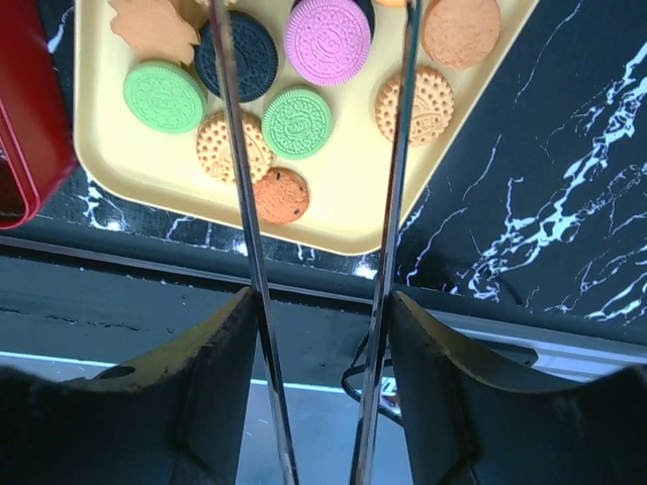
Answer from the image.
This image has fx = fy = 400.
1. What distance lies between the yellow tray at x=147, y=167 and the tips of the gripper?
17.7 cm
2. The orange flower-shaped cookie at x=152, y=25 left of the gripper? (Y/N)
Y
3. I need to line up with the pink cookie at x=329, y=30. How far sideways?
right: 0.3 cm
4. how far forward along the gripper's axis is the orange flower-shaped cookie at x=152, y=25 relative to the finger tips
13.0 cm
